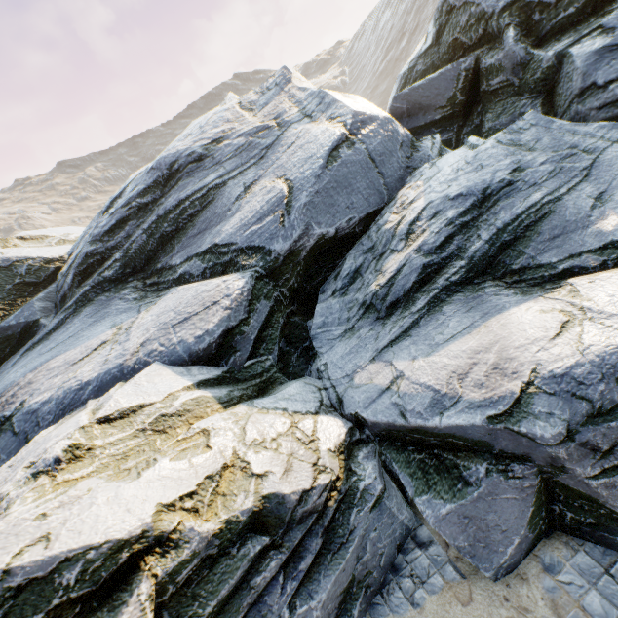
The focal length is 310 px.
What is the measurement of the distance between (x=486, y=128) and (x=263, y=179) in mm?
7100

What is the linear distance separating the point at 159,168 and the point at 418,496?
11.6m

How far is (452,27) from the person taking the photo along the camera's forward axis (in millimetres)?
10156

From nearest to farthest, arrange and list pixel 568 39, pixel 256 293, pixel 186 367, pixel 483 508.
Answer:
pixel 483 508 < pixel 186 367 < pixel 256 293 < pixel 568 39

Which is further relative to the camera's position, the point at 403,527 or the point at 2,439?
the point at 2,439

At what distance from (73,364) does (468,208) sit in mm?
8662

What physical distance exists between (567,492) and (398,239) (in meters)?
4.52

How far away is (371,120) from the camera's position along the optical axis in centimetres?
785

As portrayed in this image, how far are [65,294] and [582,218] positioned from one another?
14.2 meters

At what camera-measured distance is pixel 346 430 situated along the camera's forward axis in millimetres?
4725

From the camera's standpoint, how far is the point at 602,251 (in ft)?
13.2

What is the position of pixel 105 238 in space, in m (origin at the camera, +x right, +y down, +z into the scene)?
(-6.82, -2.38, 10.46)

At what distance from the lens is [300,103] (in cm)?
991

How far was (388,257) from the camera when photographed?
6.20 metres

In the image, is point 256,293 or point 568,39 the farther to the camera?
point 568,39

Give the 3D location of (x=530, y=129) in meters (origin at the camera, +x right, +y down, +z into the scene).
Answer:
(4.30, -3.49, 6.04)

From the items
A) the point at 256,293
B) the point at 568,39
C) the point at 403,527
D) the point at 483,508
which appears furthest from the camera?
the point at 568,39

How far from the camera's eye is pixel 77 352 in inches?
288

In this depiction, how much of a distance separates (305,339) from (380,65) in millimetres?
92472

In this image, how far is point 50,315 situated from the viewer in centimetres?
1162

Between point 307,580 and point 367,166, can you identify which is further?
point 367,166

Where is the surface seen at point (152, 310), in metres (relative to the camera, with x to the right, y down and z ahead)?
(-3.65, 0.03, 7.26)

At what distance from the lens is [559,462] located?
3.17m
